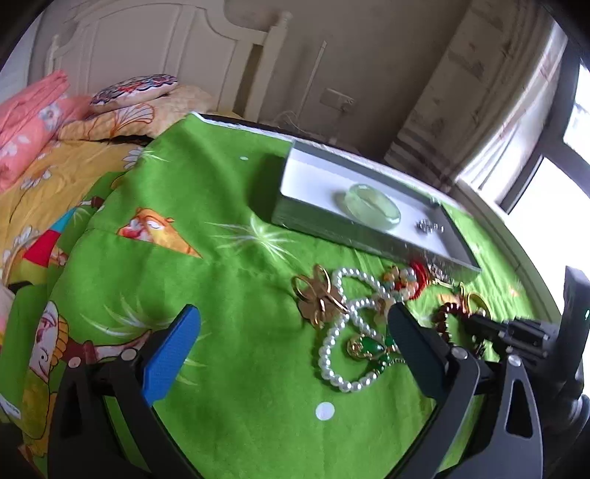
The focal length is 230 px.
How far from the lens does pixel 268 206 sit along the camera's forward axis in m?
0.23

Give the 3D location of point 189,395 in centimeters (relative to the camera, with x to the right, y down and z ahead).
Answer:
(-5.5, 8.2, 9.0)

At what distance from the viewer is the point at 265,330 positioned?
13.5 centimetres

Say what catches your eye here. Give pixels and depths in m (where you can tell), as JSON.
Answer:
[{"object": "green blanket", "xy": [221, 258], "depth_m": 0.162}, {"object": "pillow", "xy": [136, 88], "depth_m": 0.510}, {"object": "pearl necklace", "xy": [332, 350]}, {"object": "box", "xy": [332, 230], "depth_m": 0.209}]

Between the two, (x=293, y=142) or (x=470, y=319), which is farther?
(x=293, y=142)

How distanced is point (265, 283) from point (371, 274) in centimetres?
10.4

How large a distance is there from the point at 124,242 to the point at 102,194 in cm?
21.7

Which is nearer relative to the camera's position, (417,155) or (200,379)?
(200,379)

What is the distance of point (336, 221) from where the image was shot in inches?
7.93

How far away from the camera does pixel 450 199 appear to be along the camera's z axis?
0.56 metres

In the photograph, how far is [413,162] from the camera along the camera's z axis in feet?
2.70

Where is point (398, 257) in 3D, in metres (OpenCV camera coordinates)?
(0.110, 0.018, 0.225)

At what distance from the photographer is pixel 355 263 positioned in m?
0.21

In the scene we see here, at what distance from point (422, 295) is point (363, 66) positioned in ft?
3.57

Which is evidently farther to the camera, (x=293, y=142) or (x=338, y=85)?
(x=338, y=85)

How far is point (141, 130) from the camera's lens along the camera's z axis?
530 mm

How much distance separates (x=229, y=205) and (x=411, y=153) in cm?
87.9

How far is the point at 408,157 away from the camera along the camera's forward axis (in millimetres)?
822
